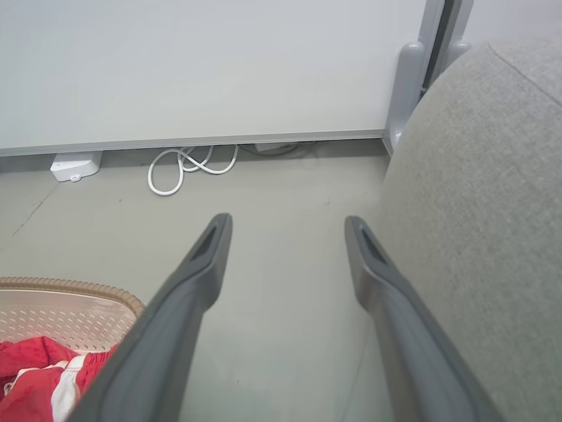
**hey which is further back, pixel [230, 363] or pixel [386, 156]**
Pixel [386, 156].

**Depth-wise, which is further back, pixel [65, 365] or pixel [430, 290]?**
Pixel [65, 365].

**Please tell me the depth of pixel [212, 373] as seen from the camera.**
36.5 cm.

**Compute the depth of pixel [524, 244] in camera coordinates.**
11.8 cm.

**Looking at this photo, what's the depth of pixel [389, 197]?**
29.1 cm.

